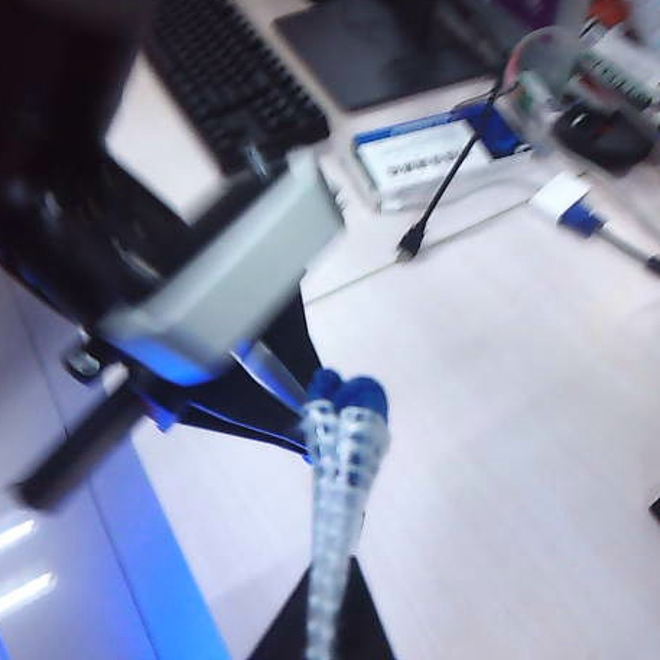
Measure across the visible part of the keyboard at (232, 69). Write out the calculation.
Real span ~ 13.3 cm
Opposite edges: (180, 105), (268, 46)
Span in the image = sqrt((268 - 180)**2 + (105 - 46)**2) = 106 px
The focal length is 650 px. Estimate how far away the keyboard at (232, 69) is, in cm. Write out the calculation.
Depth = focal length * real span / span in the image = 650 * 13.3 / 106 = 81.6 cm
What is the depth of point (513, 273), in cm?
66.8
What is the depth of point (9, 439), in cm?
54.0
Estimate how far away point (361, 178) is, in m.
0.726
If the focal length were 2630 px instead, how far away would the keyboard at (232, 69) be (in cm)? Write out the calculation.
Depth = focal length * real span / span in the image = 2630 * 13.3 / 106 = 330.0 cm
